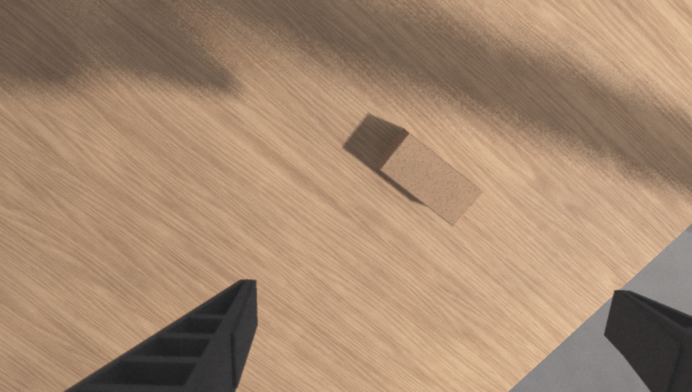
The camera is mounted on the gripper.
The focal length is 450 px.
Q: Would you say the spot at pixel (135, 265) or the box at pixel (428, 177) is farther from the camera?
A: spot at pixel (135, 265)
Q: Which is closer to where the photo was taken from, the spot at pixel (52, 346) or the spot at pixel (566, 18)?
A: spot at pixel (566, 18)
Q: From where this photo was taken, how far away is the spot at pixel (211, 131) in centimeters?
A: 30.6
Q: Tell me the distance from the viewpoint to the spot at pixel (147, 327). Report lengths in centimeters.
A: 34.3
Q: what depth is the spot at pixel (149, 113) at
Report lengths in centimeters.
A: 30.5
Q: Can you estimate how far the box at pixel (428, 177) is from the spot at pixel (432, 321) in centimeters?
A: 12.1
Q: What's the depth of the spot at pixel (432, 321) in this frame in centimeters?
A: 33.5
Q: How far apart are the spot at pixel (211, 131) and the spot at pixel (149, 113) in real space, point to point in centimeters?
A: 4.3
